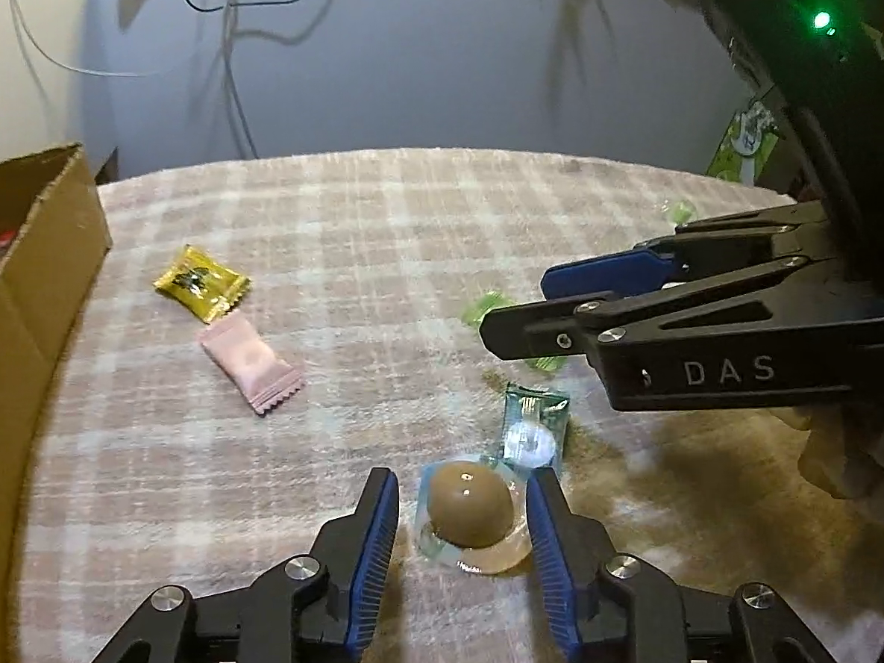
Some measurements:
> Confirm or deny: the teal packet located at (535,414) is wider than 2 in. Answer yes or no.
No.
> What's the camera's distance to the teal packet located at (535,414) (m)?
0.170
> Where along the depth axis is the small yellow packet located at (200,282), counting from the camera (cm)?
18.1
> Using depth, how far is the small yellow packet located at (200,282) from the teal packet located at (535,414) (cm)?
15.6
